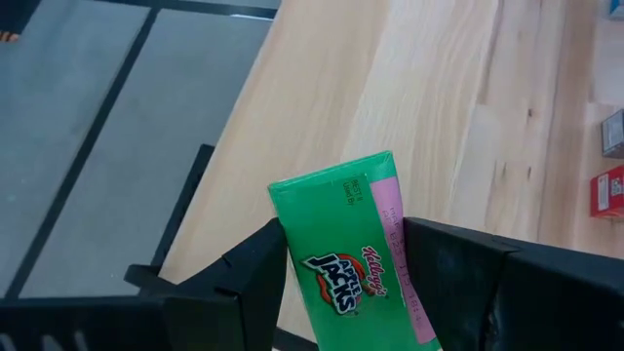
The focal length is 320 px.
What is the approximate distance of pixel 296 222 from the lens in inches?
3.84

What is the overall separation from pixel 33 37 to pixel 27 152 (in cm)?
78.8

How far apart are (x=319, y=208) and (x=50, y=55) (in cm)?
238.3

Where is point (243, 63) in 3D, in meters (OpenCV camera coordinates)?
(-0.348, -0.559, 1.530)

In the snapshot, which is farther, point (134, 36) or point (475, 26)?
point (134, 36)

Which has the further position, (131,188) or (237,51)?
(237,51)

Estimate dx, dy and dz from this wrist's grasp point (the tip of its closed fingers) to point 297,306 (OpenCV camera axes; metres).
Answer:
(-0.022, 0.070, 0.110)

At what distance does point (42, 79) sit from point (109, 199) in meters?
0.93

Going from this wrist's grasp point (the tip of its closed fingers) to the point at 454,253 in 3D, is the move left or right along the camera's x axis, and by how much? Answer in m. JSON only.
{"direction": "right", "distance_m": 0.024}

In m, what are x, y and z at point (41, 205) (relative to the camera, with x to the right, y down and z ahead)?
(-1.280, 0.123, 1.460)

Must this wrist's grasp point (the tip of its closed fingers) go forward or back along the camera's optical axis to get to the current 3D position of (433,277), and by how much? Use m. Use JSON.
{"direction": "back", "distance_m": 0.021}

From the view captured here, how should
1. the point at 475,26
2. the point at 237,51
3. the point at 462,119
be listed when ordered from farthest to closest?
the point at 237,51 > the point at 475,26 > the point at 462,119

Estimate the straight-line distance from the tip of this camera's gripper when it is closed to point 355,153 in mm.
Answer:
147

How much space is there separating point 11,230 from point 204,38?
1.28 meters

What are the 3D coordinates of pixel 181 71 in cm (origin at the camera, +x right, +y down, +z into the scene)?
(-67.2, -54.1, 158.3)

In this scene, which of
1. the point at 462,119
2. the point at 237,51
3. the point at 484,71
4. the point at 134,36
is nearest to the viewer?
the point at 462,119

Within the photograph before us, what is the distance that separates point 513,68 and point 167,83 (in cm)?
156.9

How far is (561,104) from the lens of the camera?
388 millimetres

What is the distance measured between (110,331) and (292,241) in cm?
6.4

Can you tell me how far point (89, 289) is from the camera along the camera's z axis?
4.229 ft

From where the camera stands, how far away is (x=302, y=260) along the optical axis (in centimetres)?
9.9

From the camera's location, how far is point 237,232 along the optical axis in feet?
0.80

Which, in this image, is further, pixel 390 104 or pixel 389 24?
pixel 389 24

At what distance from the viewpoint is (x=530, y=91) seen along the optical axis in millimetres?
401

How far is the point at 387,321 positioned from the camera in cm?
10.0

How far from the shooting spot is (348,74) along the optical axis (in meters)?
0.27

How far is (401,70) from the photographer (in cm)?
26.7
